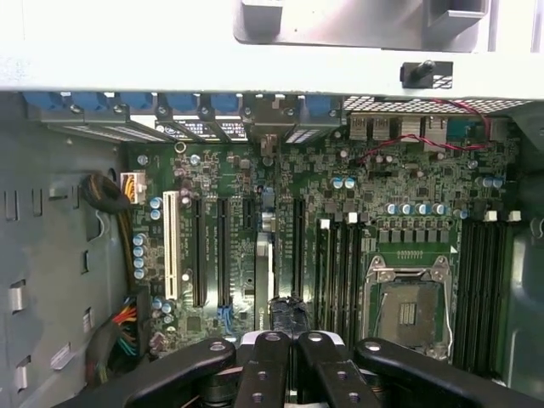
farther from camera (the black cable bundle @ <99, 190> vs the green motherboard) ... the green motherboard
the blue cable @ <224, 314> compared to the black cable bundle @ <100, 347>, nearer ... the black cable bundle
